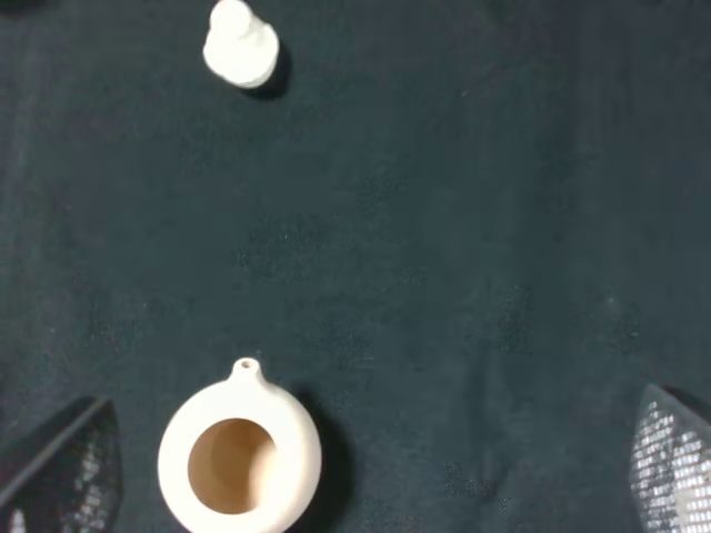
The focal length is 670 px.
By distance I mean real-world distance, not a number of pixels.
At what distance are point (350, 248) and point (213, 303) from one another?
93mm

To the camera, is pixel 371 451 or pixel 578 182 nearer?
pixel 371 451

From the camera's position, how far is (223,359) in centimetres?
41.7

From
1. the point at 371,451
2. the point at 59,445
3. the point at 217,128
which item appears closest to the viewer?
the point at 59,445

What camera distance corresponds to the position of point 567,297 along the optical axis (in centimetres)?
43.4

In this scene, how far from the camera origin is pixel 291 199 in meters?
0.439

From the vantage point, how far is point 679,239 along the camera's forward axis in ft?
1.459

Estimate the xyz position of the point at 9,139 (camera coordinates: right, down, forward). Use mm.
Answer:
(-223, -82, 437)

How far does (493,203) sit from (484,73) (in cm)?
9.1

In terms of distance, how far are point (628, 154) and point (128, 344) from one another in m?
0.345

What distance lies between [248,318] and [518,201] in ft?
0.625

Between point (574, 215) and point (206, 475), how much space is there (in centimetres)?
27.8

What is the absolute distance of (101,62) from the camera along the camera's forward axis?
45.0cm

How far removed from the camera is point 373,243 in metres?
0.435

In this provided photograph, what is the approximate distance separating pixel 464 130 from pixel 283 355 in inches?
7.50

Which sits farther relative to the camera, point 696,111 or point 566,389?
point 696,111

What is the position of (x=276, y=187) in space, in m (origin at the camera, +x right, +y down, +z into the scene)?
(-0.053, -0.052, 0.440)

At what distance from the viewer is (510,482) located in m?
0.411

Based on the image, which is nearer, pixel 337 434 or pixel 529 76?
pixel 337 434

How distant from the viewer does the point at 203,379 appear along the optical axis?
414 mm

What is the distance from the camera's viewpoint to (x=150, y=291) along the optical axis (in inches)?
16.66

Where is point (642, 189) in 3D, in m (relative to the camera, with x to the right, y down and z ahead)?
(0.188, -0.052, 0.450)

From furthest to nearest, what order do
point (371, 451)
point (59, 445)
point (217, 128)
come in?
point (217, 128) > point (371, 451) > point (59, 445)
